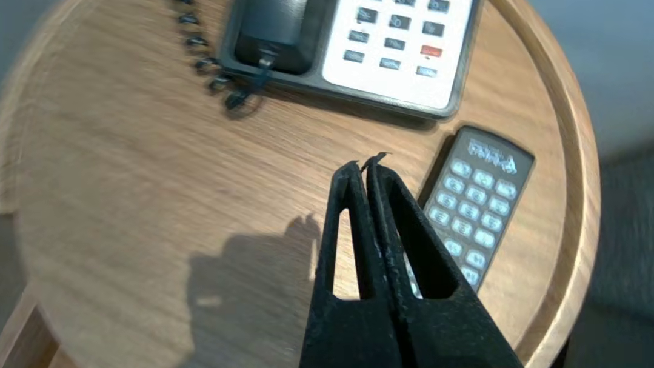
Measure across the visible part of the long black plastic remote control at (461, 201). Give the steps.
True span ≈ 4.7 cm
Endpoints: (433, 189), (508, 222)
Span in pixels = sqrt((508 - 433)^2 + (222 - 189)^2) = 82 px
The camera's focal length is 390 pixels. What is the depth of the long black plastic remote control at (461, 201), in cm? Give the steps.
Distance = focal length * true span / span in pixels = 390 * 4.7 / 82 = 22.4 cm
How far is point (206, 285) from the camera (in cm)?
24.3
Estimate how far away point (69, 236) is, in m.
0.251
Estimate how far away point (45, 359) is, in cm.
30.6
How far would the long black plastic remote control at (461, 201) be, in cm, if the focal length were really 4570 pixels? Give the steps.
Distance = focal length * true span / span in pixels = 4570 * 4.7 / 82 = 261.9 cm
